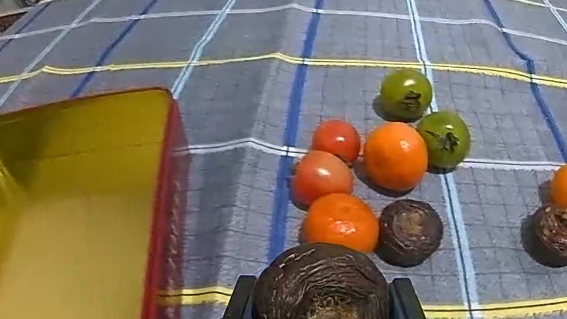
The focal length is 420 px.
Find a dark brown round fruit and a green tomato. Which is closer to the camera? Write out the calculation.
Dark brown round fruit: pixel (409, 239), depth: about 20.9 cm
Green tomato: pixel (406, 94), depth: about 27.9 cm
Depths: 20.9 < 27.9
Answer: dark brown round fruit
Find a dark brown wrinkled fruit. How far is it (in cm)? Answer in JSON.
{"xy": [322, 297], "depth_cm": 10.1}
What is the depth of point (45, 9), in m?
0.473
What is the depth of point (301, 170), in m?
0.231
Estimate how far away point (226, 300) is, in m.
0.200
